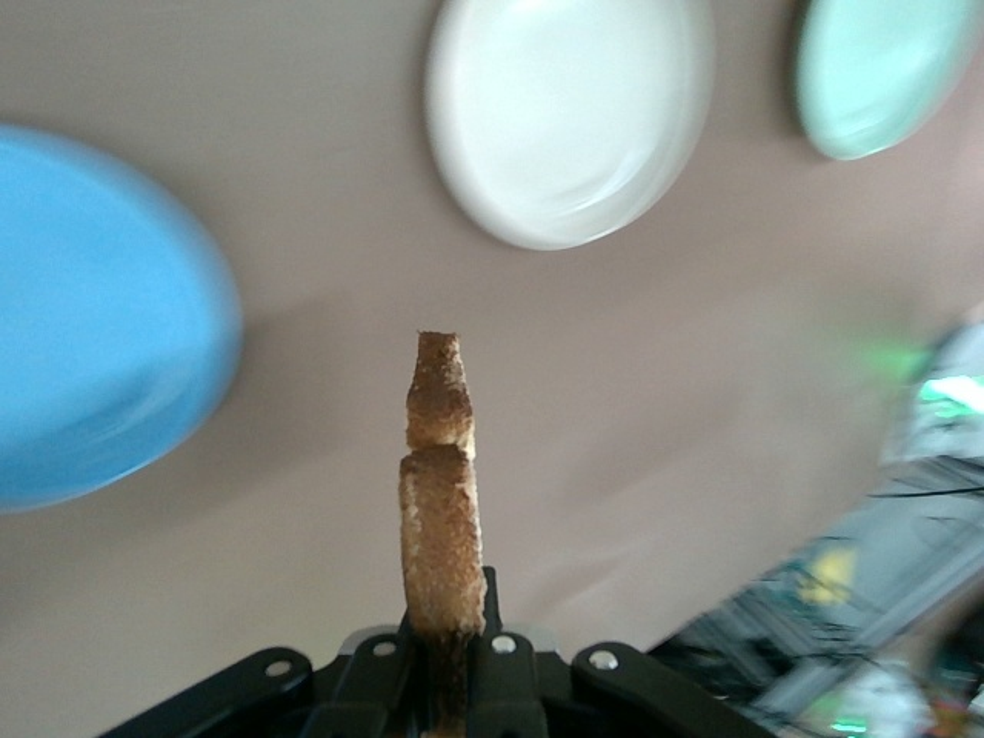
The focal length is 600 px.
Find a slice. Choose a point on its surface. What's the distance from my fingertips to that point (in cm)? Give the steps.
Where the fingertips would meet: pixel (459, 600), depth ≈ 16.4 cm
Slice: pixel (438, 509), depth ≈ 13.5 cm
Forward = object depth − fingertip depth = 13.5 − 16.4 = -2.9 cm
Right of the fingertips ≈ -0.3 cm
Down from the fingertips ≈ -3.2 cm
Total distance = √(forward² + right² + down²) = √((-2.9)² + (-0.3)² + (-3.2)²) = 4.3 cm
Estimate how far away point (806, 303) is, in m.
0.639
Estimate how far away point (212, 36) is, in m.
0.304
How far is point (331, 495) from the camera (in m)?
0.460
